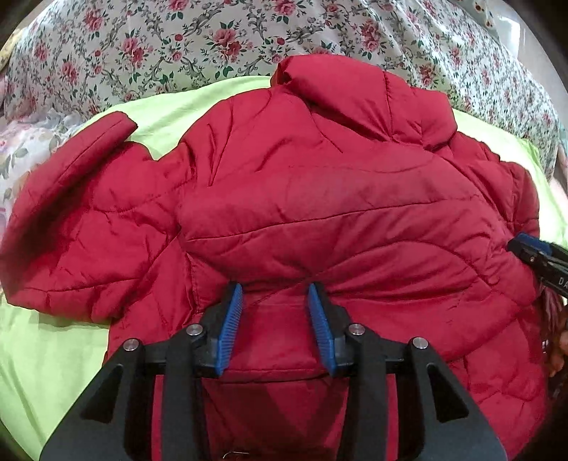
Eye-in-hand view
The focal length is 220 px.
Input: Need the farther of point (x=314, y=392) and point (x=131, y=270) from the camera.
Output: point (x=131, y=270)
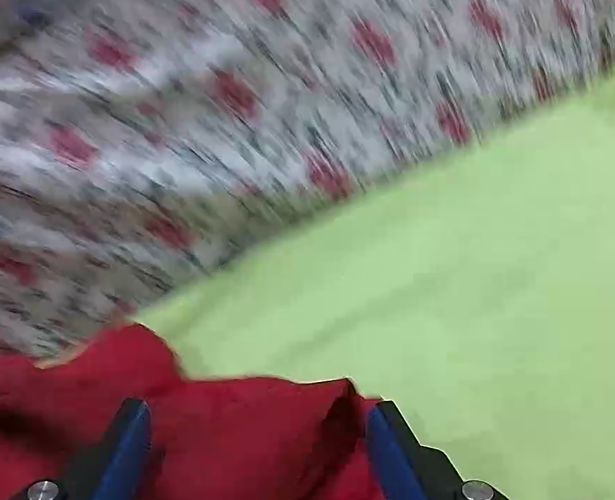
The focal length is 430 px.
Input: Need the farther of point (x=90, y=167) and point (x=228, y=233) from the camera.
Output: point (x=228, y=233)
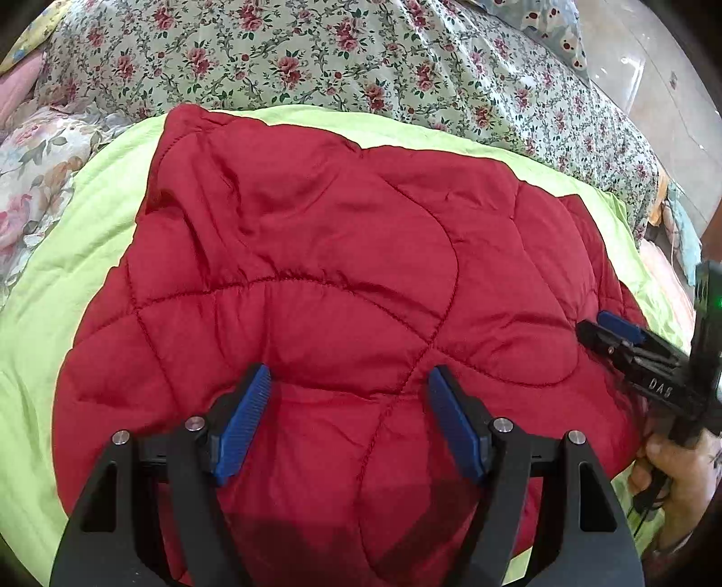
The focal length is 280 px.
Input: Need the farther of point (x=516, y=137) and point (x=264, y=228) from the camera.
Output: point (x=516, y=137)
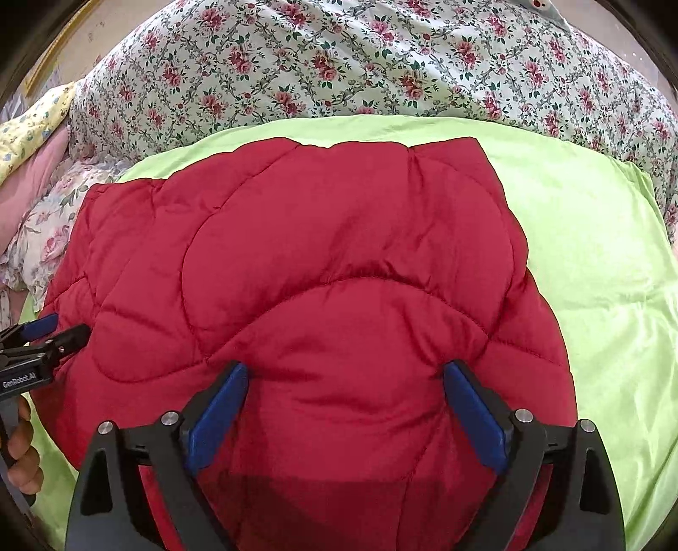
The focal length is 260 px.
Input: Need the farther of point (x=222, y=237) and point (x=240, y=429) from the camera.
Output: point (x=222, y=237)
